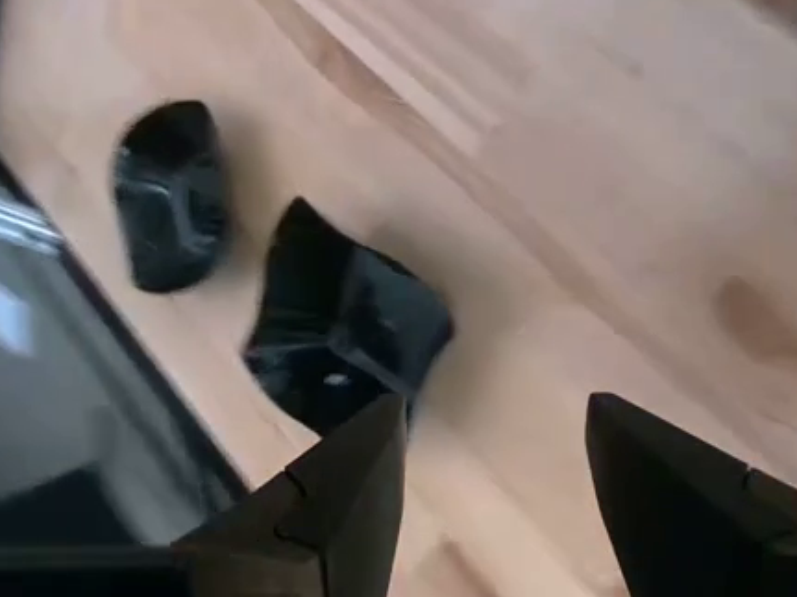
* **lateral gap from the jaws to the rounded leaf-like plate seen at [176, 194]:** left 14 cm
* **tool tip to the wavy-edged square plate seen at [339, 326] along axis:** 12 cm
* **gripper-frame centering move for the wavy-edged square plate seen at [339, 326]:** left 5 cm and down 3 cm
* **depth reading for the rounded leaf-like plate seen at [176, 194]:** 29 cm
